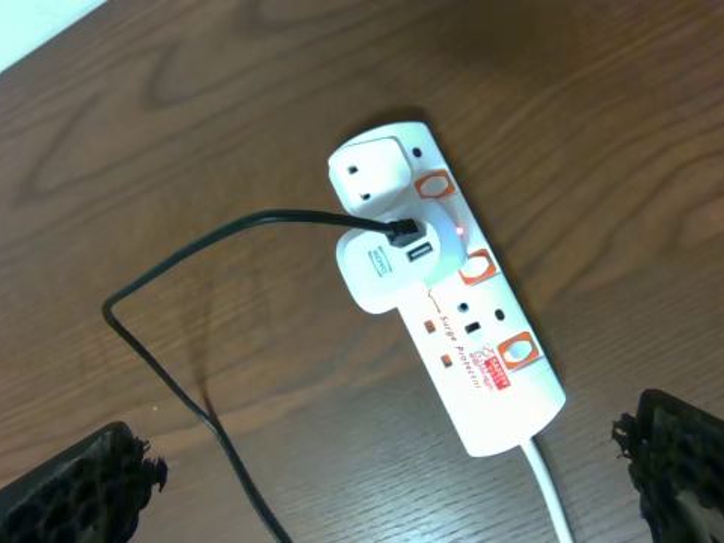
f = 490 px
[request] Say the depth of point column 389, row 451. Tell me briefly.
[reply] About 323 millimeters.
[request] Determine whether point column 510, row 487 is positioned at a distance of less than 100 millimeters from the camera.
[reply] No.
[request] What depth would a depth sensor at the camera report for point column 620, row 127? Tell me briefly.
[reply] About 295 millimeters from the camera.
[request] Could you work out the distance between point column 646, row 97 and point column 510, row 487? Tell me briefly.
[reply] 254 millimeters
[request] Work out whether point column 131, row 462 or point column 9, row 53 is the more distant one. Tell me briefly.
[reply] Point column 9, row 53, I'd say.
